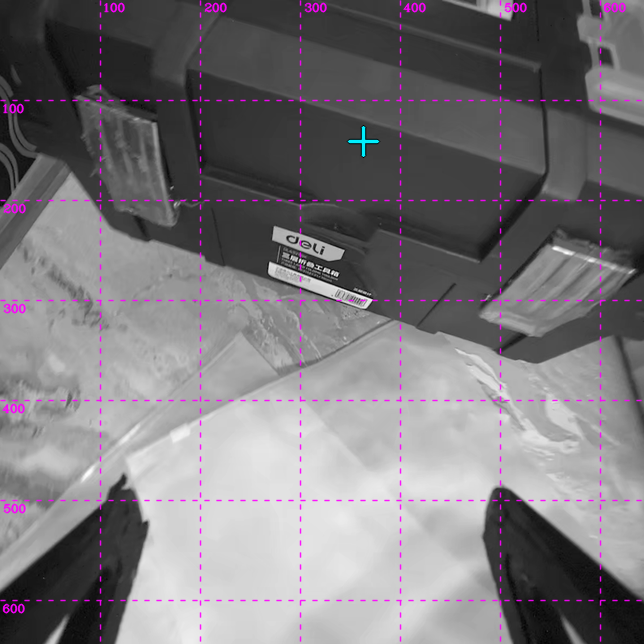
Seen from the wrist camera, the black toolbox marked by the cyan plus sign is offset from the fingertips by 2.3 cm right.
